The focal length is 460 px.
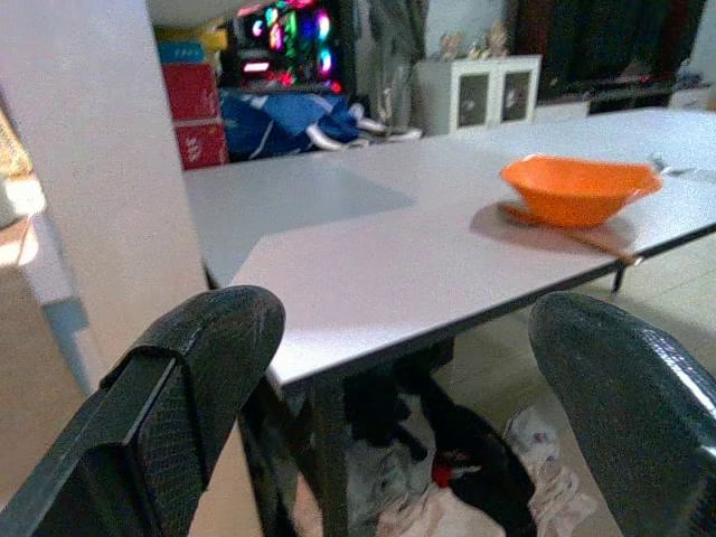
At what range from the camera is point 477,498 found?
803mm

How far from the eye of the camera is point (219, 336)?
78 millimetres

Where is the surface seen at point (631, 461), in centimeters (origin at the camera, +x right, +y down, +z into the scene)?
(4.2, 3.0, 7.1)

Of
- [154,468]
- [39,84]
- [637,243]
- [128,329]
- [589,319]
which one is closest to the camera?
[154,468]

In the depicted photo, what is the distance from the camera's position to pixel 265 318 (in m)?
0.100

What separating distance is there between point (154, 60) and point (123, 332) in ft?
0.692

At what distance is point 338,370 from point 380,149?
77.1cm

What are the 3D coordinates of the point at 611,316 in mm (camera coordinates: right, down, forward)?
(44, 8, 80)

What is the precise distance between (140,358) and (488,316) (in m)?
0.361

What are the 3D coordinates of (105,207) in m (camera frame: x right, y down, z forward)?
(-0.186, -0.045, 0.328)

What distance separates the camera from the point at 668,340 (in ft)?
0.239

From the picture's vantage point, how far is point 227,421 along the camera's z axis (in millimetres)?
84

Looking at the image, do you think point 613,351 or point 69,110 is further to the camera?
point 69,110

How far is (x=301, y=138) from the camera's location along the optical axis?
106.2cm

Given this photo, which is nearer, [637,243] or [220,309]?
[220,309]

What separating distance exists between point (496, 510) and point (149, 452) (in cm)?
84.9

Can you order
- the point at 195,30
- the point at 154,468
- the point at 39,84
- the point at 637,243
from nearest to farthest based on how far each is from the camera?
the point at 154,468 < the point at 39,84 < the point at 637,243 < the point at 195,30

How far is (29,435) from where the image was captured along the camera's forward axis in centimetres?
37.1

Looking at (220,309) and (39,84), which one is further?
(39,84)

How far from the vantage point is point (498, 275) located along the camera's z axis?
0.452 metres

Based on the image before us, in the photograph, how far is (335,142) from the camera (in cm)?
108.9

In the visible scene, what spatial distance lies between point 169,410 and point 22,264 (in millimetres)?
332

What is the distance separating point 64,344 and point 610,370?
393 mm
